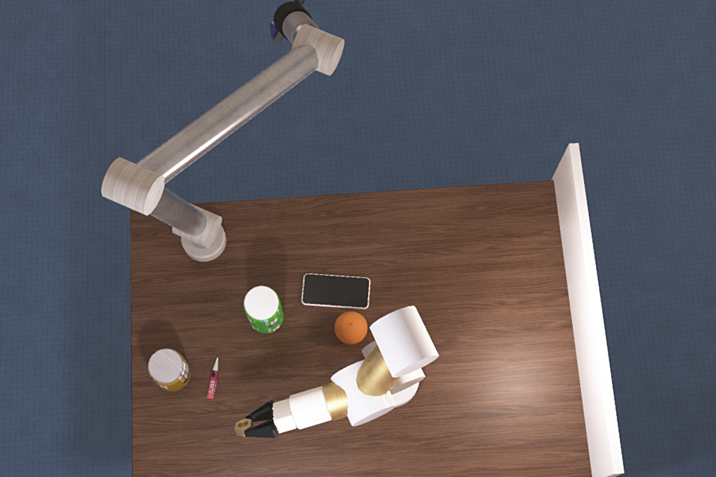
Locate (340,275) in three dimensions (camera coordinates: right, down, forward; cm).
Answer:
(-3.9, 8.2, 240.0)

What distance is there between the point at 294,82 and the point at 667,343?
1655 millimetres

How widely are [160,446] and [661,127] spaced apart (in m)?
1.91

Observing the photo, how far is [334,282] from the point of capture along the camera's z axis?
238.6 cm

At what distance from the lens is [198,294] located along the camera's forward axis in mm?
2387

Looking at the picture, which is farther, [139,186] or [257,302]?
[257,302]

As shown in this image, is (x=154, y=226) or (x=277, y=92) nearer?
(x=277, y=92)

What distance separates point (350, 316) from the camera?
2310mm

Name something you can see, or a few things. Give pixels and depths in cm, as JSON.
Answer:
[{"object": "jar", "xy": [169, 370], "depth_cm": 223.6}, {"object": "phone", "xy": [335, 291], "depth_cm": 238.1}]

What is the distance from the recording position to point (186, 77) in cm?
342.1

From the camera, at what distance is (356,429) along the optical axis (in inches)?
90.53

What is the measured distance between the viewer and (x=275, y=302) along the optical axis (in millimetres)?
2243

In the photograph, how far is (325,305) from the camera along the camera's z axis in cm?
237.2

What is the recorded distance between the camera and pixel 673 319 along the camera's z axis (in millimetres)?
3190

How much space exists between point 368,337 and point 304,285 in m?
0.18

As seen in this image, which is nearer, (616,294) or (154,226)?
(154,226)

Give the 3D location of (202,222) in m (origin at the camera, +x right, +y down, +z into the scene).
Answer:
(-0.321, -0.033, 2.234)

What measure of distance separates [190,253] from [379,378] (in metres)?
0.60
